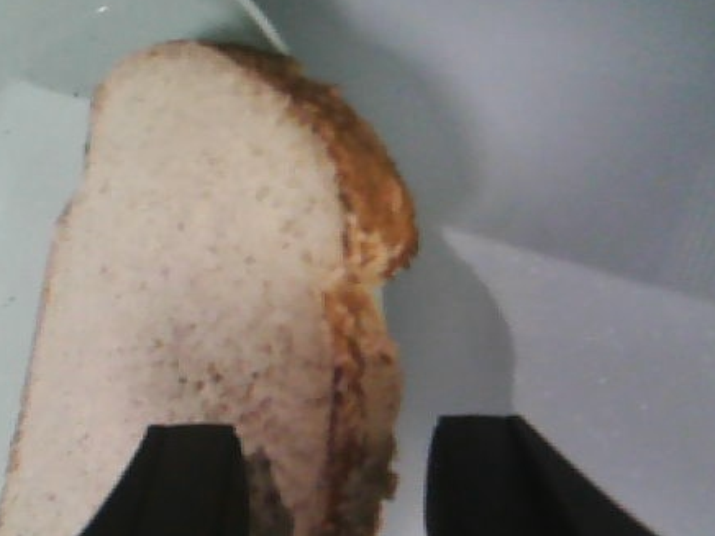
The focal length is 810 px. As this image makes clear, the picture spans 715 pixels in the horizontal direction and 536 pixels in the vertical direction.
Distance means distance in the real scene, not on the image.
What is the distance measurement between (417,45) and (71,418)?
10.0 cm

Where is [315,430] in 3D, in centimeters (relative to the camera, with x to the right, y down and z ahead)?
(-0.6, 2.3, 11.7)

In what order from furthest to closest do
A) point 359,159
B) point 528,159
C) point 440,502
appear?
point 528,159, point 359,159, point 440,502

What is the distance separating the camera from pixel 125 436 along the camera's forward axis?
147 millimetres

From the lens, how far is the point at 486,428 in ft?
0.357

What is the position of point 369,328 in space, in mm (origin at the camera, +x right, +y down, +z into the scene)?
(2, 9, 116)

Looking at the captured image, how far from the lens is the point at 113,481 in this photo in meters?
0.148

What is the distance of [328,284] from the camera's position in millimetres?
117

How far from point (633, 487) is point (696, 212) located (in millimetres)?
44

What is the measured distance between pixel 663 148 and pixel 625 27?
0.021 metres

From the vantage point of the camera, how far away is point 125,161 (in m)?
0.152

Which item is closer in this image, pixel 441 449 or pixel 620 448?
pixel 441 449

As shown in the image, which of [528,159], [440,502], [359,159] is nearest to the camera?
[440,502]

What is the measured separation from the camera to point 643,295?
131 mm

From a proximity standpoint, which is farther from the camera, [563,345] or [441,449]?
[563,345]

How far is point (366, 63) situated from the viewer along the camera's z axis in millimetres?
160

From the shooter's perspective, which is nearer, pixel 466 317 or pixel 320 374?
pixel 320 374

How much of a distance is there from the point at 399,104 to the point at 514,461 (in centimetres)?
7.8

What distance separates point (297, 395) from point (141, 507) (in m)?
0.034

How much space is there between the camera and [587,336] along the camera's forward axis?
5.34 inches

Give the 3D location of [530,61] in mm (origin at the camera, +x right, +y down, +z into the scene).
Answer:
(30, -36, 141)

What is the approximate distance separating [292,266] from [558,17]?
0.207 ft

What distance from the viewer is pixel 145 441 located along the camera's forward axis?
0.343 feet
